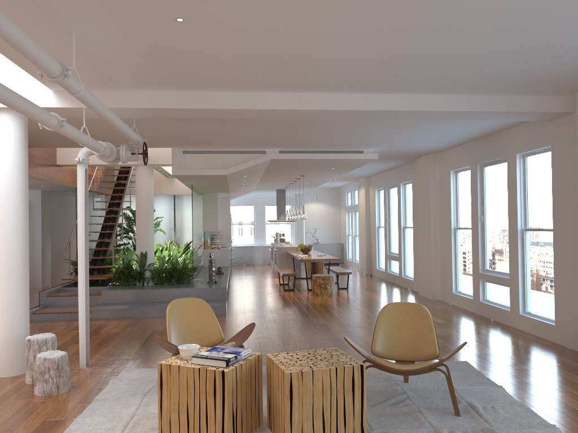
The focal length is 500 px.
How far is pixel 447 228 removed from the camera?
8859 millimetres

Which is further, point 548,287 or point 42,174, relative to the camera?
point 42,174

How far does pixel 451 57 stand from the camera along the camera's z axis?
4097mm

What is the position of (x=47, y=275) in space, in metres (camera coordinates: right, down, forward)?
(-5.97, 1.47, 12.34)

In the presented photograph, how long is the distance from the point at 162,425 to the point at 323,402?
1.12 meters

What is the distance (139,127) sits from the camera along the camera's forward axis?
6.34 meters

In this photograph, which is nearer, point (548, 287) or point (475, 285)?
point (548, 287)

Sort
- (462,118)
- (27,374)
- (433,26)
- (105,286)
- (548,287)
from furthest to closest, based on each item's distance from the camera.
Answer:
(105,286), (548,287), (462,118), (27,374), (433,26)

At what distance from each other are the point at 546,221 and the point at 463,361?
2.26 metres

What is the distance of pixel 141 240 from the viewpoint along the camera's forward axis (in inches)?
359

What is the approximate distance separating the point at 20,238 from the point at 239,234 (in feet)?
43.4

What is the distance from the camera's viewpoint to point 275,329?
271 inches

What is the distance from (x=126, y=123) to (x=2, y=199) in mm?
1747

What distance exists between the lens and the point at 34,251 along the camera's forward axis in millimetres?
11998

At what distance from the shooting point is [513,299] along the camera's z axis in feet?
22.3

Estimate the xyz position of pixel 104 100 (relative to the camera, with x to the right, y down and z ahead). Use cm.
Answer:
(-182, -115, 494)

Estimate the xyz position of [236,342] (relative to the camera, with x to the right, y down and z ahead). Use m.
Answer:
(-0.48, 1.14, 4.52)

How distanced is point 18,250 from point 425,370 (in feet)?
13.0

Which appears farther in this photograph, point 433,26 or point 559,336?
point 559,336

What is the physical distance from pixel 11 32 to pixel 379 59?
8.94 ft

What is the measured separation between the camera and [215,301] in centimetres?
849

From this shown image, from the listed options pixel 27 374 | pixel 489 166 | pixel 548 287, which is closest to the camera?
pixel 27 374

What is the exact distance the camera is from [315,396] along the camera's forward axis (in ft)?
10.5
